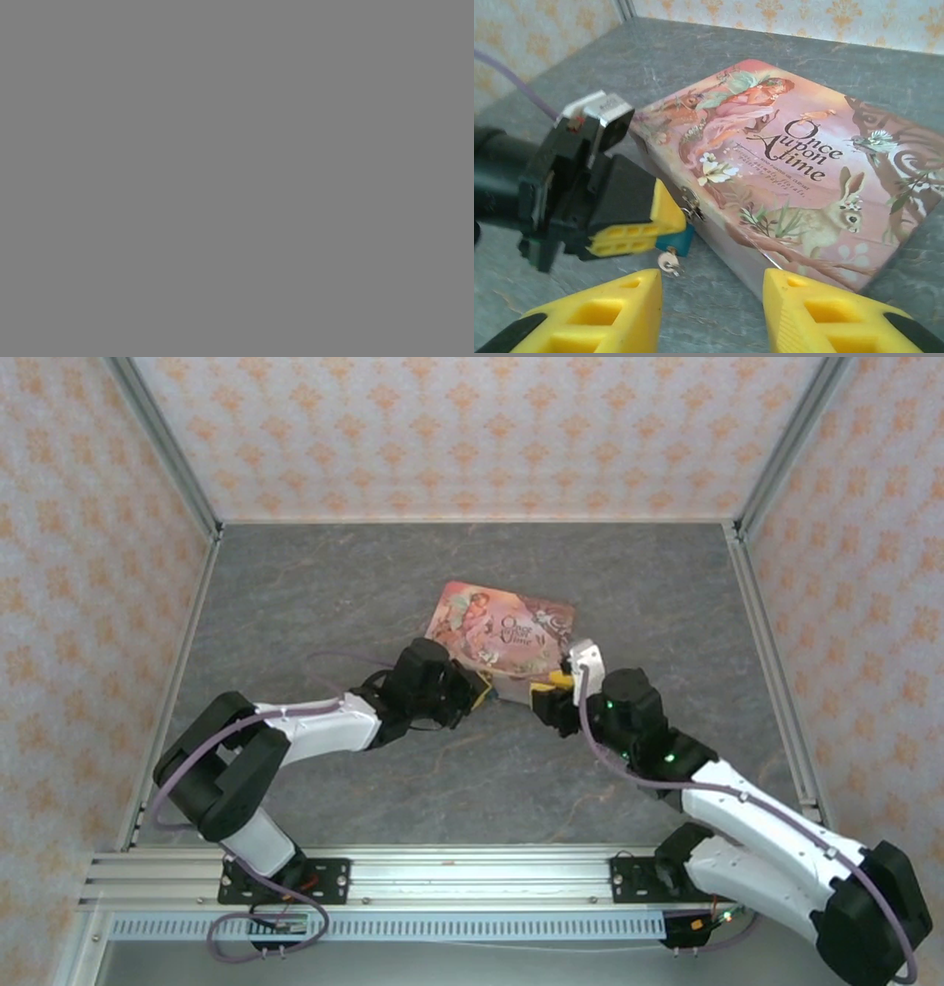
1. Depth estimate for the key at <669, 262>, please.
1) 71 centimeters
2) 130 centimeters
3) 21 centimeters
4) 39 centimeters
3)
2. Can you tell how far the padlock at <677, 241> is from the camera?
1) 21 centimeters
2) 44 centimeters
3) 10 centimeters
1)
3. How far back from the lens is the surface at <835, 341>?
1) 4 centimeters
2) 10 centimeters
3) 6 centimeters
3)
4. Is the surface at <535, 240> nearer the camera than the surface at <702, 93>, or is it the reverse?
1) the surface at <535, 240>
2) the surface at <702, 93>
1)
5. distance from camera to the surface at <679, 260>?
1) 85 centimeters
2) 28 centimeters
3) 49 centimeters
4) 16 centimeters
2)
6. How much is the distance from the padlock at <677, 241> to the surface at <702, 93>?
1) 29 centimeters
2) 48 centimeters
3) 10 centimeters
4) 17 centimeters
4)
